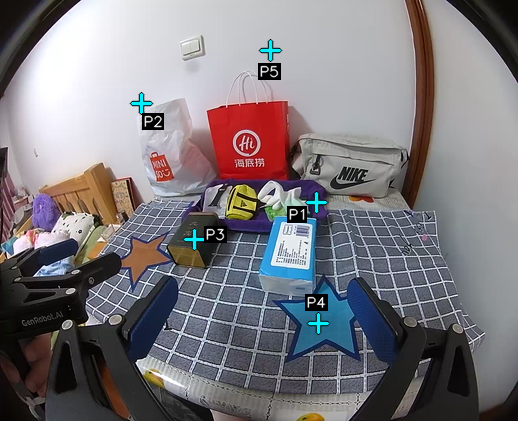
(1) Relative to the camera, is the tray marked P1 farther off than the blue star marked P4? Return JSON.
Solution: {"answer": true}
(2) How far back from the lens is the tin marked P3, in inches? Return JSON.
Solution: {"answer_in": 15}
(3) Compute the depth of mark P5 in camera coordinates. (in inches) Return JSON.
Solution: {"answer_in": 18}
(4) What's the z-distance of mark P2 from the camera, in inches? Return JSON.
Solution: {"answer_in": 24}
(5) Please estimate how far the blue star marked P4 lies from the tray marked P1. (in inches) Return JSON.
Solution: {"answer_in": 12}
